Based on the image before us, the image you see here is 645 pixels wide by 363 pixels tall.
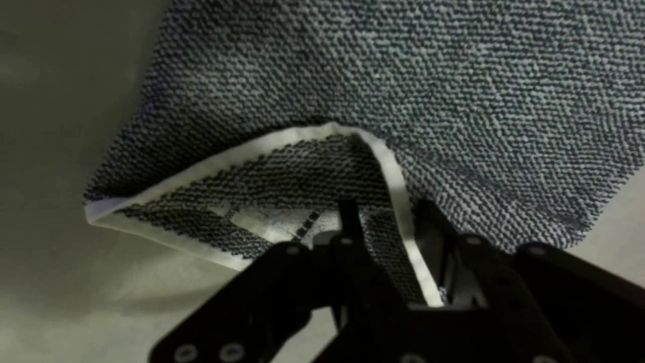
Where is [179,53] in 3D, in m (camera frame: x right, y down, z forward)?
(-0.057, -0.051, 0.146)

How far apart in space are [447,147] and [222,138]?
0.107 m

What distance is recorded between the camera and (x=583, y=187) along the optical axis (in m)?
0.197

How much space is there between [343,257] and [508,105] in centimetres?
11.6

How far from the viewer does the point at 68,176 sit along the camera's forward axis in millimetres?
195

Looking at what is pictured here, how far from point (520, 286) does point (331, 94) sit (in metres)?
0.105

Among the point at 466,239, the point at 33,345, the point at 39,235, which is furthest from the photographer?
the point at 33,345

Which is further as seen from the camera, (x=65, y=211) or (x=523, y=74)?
(x=65, y=211)

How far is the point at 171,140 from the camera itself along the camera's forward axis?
0.159 m

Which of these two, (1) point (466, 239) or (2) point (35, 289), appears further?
(2) point (35, 289)

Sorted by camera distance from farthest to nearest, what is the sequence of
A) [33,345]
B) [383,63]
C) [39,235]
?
1. [33,345]
2. [39,235]
3. [383,63]

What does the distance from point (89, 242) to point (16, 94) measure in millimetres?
87

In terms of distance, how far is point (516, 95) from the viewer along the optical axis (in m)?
0.171

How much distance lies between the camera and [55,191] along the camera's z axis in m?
0.199

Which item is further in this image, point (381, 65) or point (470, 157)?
point (470, 157)

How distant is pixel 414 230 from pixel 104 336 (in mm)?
221

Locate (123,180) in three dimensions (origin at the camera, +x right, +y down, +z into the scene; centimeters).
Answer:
(-8.9, -0.1, 16.5)

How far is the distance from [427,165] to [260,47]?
0.093m

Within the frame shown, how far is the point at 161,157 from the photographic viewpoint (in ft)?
0.532

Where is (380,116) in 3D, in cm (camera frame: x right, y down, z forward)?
(2.6, -3.1, 17.1)

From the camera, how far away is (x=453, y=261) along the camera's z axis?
129 mm

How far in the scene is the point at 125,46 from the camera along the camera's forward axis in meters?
0.170

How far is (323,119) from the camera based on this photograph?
16.9 cm
